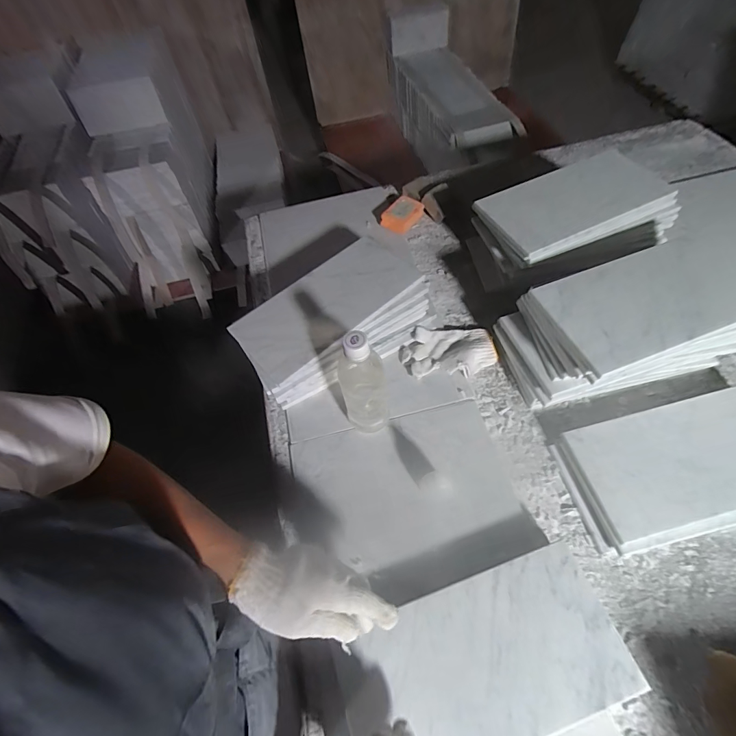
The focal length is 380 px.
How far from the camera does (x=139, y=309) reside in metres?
1.712

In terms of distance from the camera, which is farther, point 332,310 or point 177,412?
point 177,412

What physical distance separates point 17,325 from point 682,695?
7.542ft

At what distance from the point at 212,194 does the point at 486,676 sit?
2015 millimetres

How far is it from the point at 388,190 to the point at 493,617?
2.885 feet

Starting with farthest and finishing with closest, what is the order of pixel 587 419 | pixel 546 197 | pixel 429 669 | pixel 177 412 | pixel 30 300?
pixel 177 412
pixel 30 300
pixel 546 197
pixel 587 419
pixel 429 669

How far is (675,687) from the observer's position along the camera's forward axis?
0.435 meters

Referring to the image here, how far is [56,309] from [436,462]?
184.1 cm

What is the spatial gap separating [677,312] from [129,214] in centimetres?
180.1

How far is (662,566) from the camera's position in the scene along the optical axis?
489mm

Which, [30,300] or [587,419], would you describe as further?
[30,300]

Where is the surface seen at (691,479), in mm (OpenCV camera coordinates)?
(434, 150, 516)

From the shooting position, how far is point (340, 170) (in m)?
2.056

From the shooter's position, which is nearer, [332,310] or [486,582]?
[486,582]

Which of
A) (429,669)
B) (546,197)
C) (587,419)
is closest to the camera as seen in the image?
(429,669)

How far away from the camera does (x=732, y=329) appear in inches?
19.53

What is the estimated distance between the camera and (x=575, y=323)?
49.9cm

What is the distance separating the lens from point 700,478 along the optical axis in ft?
1.690

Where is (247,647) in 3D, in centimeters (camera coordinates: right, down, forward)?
(-11.8, 27.2, 37.4)

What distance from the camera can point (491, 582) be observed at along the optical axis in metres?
0.454

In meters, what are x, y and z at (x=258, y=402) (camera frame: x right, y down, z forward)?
(-0.563, 0.178, 1.976)

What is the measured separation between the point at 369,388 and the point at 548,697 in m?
0.380

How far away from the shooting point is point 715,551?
496 mm
